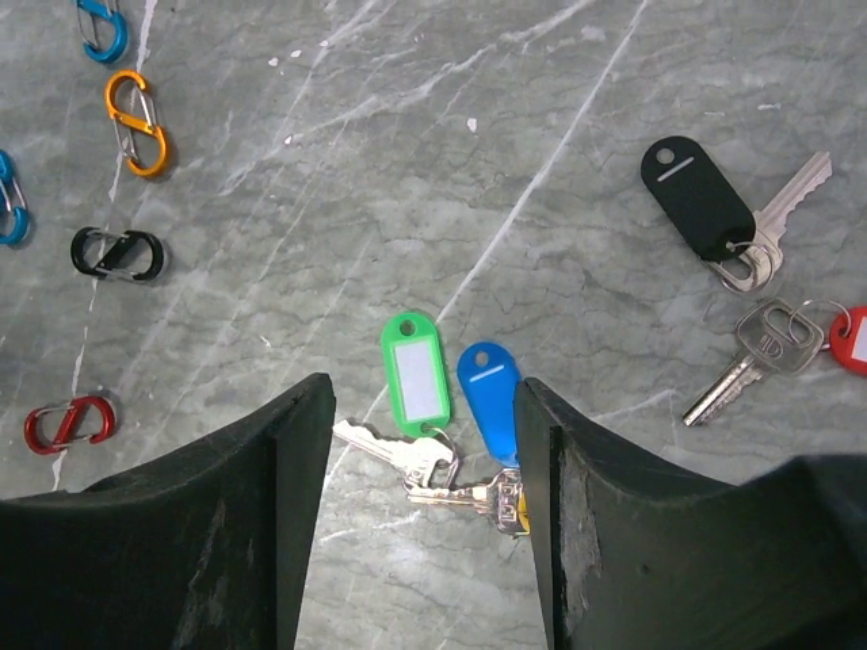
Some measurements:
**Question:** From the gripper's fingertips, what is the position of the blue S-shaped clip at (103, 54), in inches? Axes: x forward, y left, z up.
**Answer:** 3.6, 6.0, 5.5

